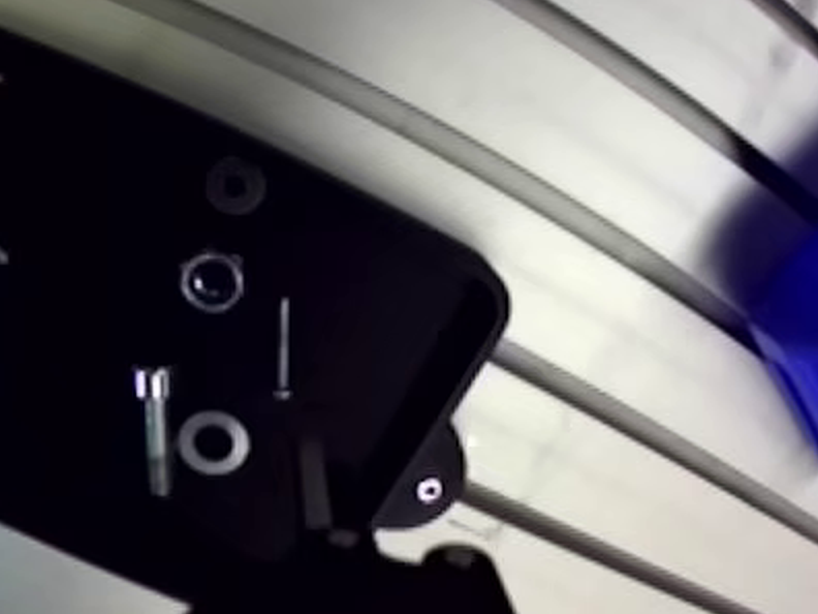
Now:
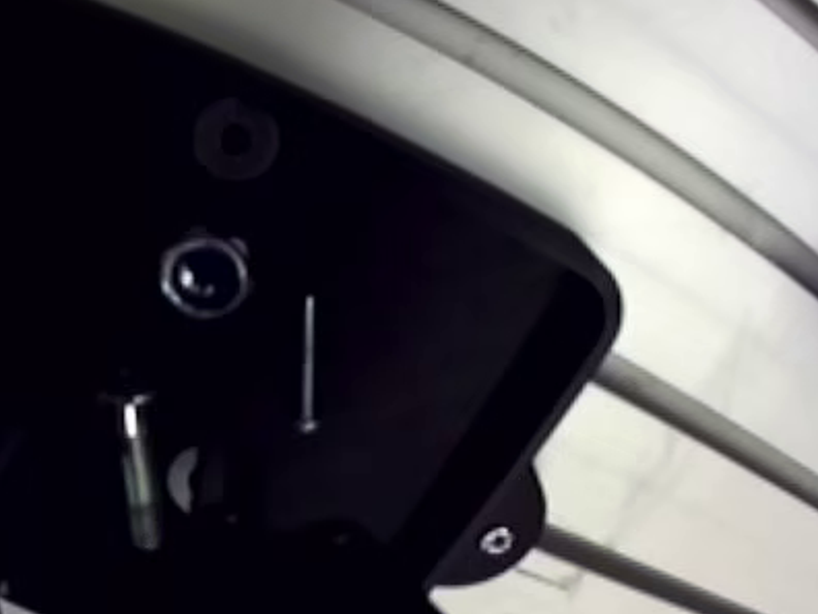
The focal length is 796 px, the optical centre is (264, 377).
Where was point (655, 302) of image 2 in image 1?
[543, 305]
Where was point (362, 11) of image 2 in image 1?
[324, 96]
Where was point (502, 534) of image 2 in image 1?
[433, 485]
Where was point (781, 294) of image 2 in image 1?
[648, 298]
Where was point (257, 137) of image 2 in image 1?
[250, 184]
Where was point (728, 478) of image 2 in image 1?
[616, 446]
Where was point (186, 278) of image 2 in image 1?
[198, 283]
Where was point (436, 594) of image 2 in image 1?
[380, 535]
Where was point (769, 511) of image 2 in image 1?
[656, 476]
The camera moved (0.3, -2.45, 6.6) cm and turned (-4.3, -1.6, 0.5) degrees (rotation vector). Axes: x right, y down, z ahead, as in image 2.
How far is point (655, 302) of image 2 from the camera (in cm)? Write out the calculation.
Match in image 1: (543, 305)
Lens distortion: too large to triangulate
Depth ≈ 17.1 cm
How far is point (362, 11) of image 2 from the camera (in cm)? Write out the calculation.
Match in image 1: (324, 96)
Lens distortion: too large to triangulate
Depth ≈ 14.8 cm
